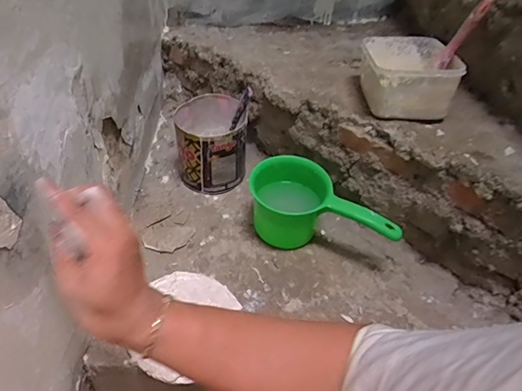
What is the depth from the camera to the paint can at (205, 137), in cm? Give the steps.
Edge pixels: (210, 93), (210, 194)
Physical size across the line of sight ≈ 21.6 cm
Apparent size = 194 - 93 = 101 px
Focal length ≈ 410 px
Distance = focal length * physical size / apparent size = 410 * 21.6 / 101 = 87.7 cm
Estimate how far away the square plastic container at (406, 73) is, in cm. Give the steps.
Edge pixels: (360, 71), (466, 71)
Physical size across the line of sight ≈ 19.2 cm
Apparent size = 466 - 360 = 106 px
Distance = focal length * physical size / apparent size = 410 * 19.2 / 106 = 74.3 cm
